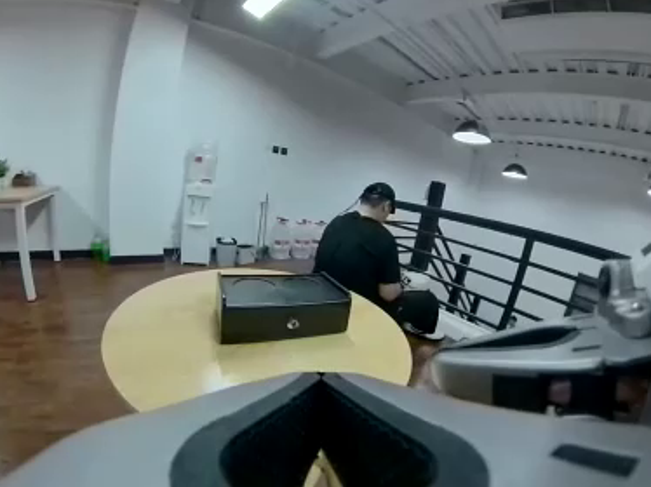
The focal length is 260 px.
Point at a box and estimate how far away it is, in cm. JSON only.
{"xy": [284, 308], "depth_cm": 43.7}
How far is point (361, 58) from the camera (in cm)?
327.0
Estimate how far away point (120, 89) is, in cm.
186.6
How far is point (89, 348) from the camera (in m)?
1.141
